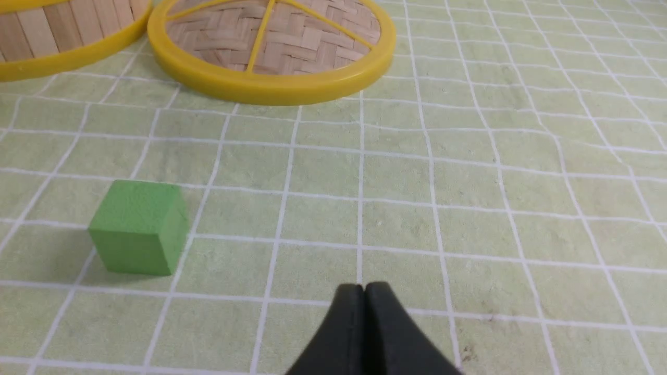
Measured from the camera, the spot at (99, 132) is 32.9 cm away.
The depth at the spot at (210, 296) is 24.4 cm.
The distance between the lens and the spot at (298, 326) is 23.5 cm.
Out of the spot at (70, 215) and the spot at (137, 65), closest to the camera is the spot at (70, 215).
The z-distance from the camera to the spot at (345, 334) is 8.9 cm.
In the real scene, the spot at (70, 215) and the spot at (298, 326) are separated by 15.1 cm, point to point.
